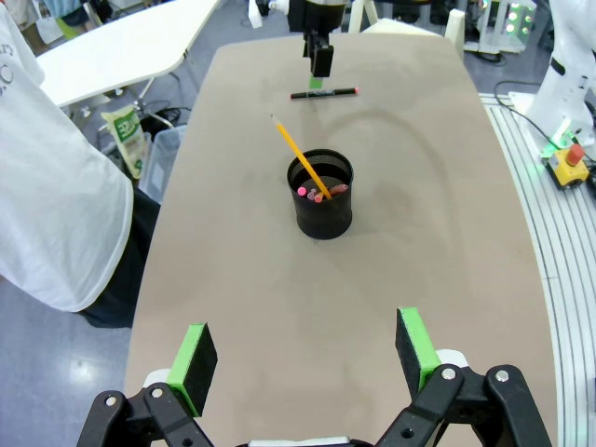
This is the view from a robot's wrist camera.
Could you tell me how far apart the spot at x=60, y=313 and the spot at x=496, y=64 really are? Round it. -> 346 cm
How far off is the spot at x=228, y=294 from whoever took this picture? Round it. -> 46 cm
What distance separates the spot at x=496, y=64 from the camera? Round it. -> 213 cm
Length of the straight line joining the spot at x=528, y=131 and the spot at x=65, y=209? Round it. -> 105 cm
